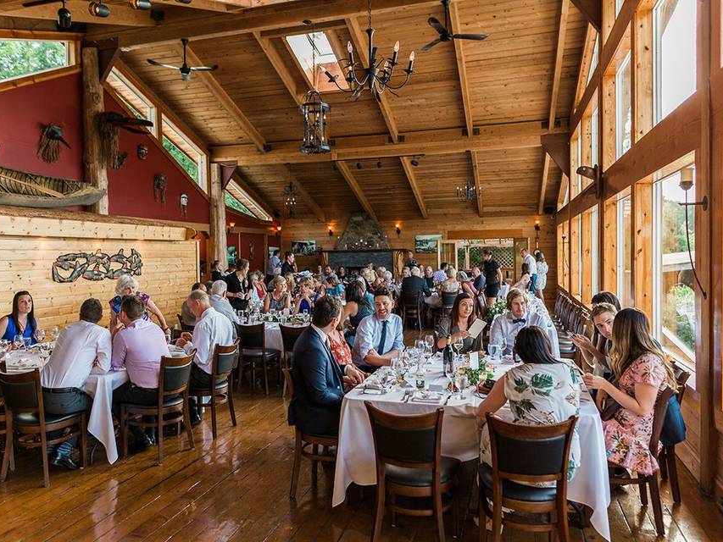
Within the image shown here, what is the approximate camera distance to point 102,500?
331cm

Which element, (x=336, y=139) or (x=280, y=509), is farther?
(x=336, y=139)

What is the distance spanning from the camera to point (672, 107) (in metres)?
4.69

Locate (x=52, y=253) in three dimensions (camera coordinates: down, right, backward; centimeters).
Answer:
(-27, -478, -777)

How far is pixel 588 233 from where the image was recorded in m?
9.44

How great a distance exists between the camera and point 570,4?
822 cm

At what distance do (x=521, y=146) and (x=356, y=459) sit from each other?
1014 centimetres

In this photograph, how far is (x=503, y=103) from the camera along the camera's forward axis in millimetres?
10882

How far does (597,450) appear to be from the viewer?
273 cm

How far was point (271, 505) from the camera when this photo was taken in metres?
3.28

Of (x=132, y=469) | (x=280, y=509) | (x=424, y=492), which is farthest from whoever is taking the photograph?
(x=132, y=469)

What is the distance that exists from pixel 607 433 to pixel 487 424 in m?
1.01

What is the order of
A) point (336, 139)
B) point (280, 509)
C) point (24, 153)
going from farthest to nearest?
point (336, 139) → point (24, 153) → point (280, 509)

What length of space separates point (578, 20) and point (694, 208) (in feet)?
20.7

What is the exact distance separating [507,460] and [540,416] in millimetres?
263

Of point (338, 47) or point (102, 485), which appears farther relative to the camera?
point (338, 47)

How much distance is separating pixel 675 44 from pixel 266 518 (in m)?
5.07

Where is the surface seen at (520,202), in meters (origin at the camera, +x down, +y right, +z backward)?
(-2.06, 4.77, -15.61)

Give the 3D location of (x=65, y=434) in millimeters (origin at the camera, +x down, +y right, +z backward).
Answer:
(1259, -2283, -3877)

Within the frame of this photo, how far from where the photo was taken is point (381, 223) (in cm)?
1716

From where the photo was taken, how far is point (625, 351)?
2999 mm

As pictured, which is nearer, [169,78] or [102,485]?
[102,485]

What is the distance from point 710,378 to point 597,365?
66 cm
